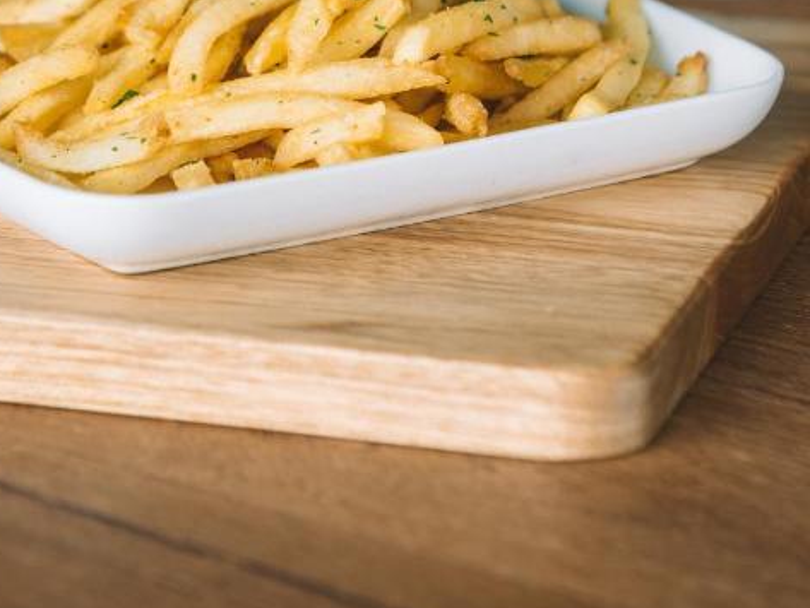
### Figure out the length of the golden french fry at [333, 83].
Roughly 6.1cm.

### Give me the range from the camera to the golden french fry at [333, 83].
Roughly 68.8cm.

